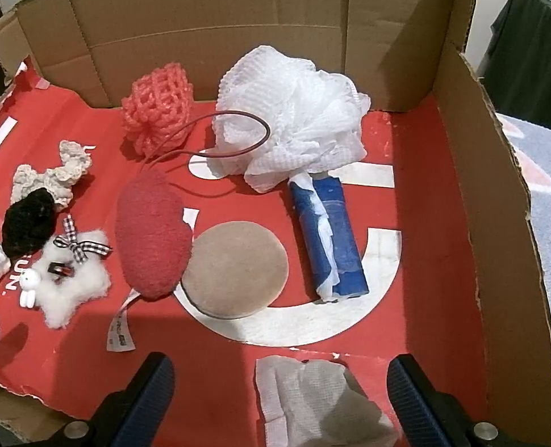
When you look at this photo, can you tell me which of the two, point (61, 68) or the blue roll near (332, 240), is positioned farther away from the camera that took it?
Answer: point (61, 68)
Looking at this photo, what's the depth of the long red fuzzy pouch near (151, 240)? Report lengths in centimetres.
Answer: 15.9
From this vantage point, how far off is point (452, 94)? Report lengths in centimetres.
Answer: 19.4
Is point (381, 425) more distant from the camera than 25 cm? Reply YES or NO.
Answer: NO.
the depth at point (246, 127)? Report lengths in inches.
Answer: 7.4
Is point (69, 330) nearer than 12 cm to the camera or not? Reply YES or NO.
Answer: NO.
